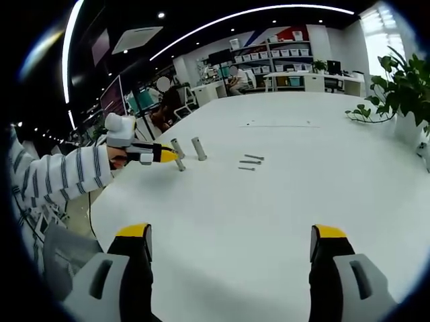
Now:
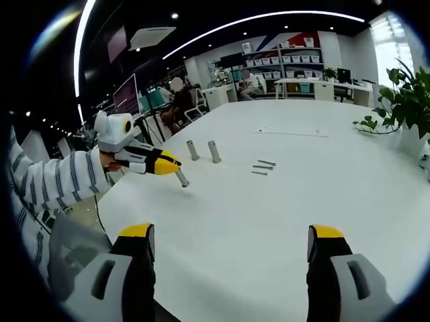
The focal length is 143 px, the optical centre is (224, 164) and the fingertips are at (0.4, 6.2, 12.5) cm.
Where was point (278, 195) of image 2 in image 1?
[267, 191]
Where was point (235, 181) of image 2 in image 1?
[222, 178]
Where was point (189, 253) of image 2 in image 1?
[187, 250]
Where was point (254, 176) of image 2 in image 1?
[242, 172]
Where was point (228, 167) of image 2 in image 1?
[215, 164]
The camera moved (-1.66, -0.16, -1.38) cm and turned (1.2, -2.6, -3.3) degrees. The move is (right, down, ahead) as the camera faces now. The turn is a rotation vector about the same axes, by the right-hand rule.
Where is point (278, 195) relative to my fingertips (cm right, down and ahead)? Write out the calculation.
Same point in image 1: (267, 191)
Lens distortion: small
Corrected for the turn = (267, 191) rotated by (-1.2, 2.6, 3.3) degrees = (273, 197)
Disparity in x = 273 - 278 = -5 px, too small to triangulate
Estimated depth ≈ 26.1 cm
Right of the camera ≈ 10.6 cm
Down from the camera ≈ 6.1 cm
Offset = (right, down, depth) - fingertips = (10.6, 6.1, 26.1) - (0.4, 6.2, 12.5) = (10.2, -0.1, 13.6) cm
Between the fingers? no
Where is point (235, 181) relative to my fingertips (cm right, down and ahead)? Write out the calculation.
Same point in image 1: (222, 178)
Lens distortion: small
Corrected for the turn = (222, 178) rotated by (-1.2, 2.6, 3.3) degrees = (228, 181)
Disparity in x = 228 - 235 = -7 px, too small to triangulate
Estimated depth ≈ 32.8 cm
Right of the camera = (x - centre x) · depth / focal length = (235 - 224) · 32.8 / 143 = 2.5 cm
Down from the camera = (y - centre y) · depth / focal length = (181 - 164) · 32.8 / 143 = 3.9 cm
Offset = (right, down, depth) - fingertips = (2.5, 3.9, 32.8) - (0.4, 6.2, 12.5) = (2.1, -2.3, 20.3) cm
Between the fingers? no
